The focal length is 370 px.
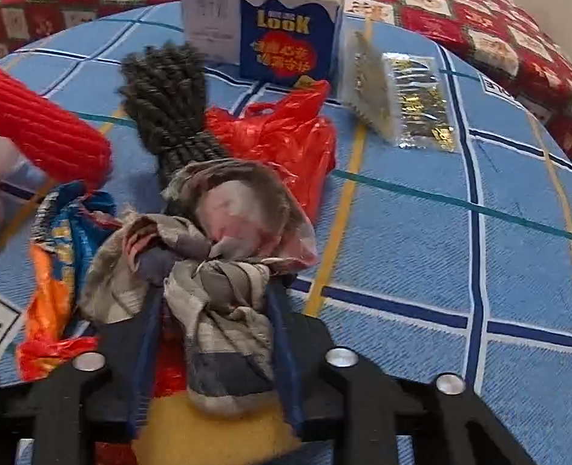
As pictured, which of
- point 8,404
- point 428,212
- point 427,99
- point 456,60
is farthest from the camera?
point 456,60

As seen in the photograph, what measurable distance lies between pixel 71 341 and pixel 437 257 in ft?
0.55

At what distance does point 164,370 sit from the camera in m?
0.11

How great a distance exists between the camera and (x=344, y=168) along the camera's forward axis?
217 millimetres

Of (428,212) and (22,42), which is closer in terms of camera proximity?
(428,212)

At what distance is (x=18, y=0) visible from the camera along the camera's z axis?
1.609 feet

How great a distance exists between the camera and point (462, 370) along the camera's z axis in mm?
143

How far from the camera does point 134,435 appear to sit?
0.06 metres

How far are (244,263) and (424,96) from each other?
22.0cm

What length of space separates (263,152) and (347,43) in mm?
143

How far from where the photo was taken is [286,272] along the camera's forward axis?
0.438ft

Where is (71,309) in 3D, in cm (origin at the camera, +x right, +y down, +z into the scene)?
(-8.5, 3.3, 13.1)

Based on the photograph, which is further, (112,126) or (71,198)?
(112,126)

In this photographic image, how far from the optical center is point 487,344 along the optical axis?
0.15 m

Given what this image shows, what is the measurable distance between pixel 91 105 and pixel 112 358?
22.2 centimetres

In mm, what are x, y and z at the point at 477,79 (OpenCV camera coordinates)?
(184, -131, 291)

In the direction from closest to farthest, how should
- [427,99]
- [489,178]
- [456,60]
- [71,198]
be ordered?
[71,198] → [489,178] → [427,99] → [456,60]

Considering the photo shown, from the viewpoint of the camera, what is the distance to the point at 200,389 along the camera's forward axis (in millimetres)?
98

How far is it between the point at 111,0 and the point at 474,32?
578 mm

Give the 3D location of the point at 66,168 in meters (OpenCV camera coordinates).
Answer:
(-0.113, -0.032, 0.168)

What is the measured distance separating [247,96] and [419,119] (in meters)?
0.13

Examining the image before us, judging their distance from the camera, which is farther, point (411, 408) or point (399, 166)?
point (399, 166)

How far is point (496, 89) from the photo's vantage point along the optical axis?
0.29 metres
